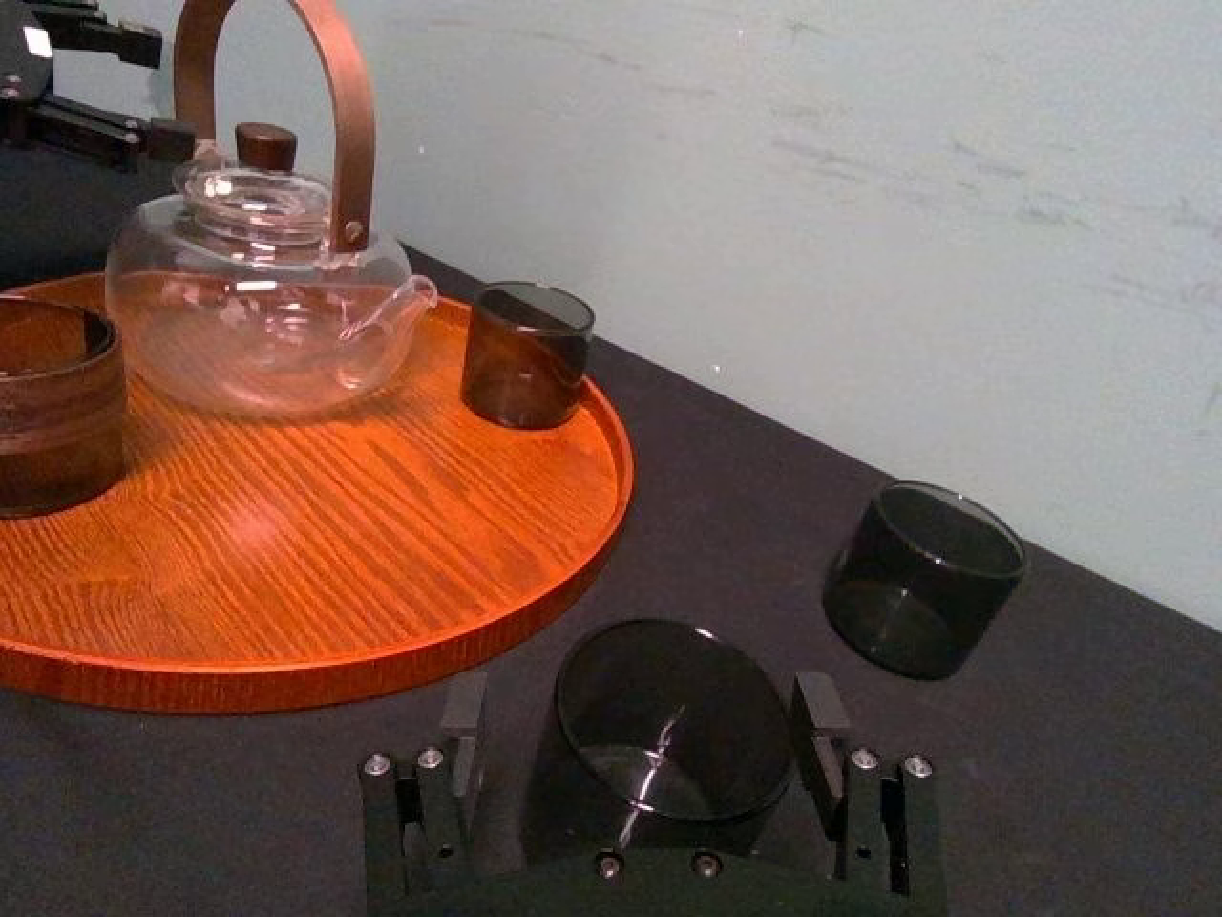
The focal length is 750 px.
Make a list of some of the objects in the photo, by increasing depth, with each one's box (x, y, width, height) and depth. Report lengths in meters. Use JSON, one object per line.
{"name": "round wooden tray", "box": [0, 300, 634, 413], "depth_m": 0.313}
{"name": "glass teapot", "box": [105, 0, 332, 416], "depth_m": 0.328}

